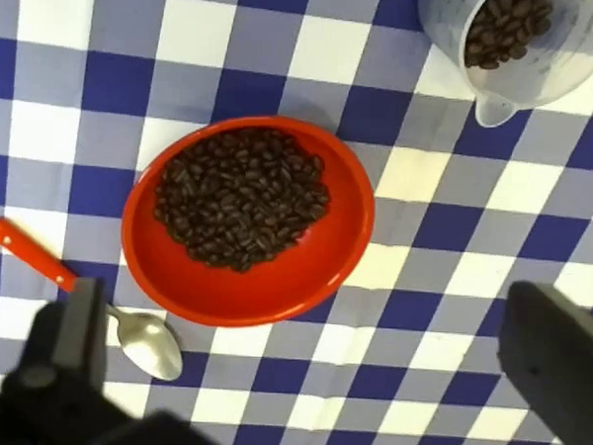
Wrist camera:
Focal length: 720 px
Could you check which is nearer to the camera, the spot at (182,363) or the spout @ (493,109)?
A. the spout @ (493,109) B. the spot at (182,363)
A
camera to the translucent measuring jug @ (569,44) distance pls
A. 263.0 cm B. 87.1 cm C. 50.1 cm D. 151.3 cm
C
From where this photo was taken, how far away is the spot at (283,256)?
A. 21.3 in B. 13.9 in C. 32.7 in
A
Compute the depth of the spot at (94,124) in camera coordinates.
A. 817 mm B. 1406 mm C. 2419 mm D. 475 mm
D
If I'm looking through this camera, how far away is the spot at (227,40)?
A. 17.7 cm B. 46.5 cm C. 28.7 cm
B
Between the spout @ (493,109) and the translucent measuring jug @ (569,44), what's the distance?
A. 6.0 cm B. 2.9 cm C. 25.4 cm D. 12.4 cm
A
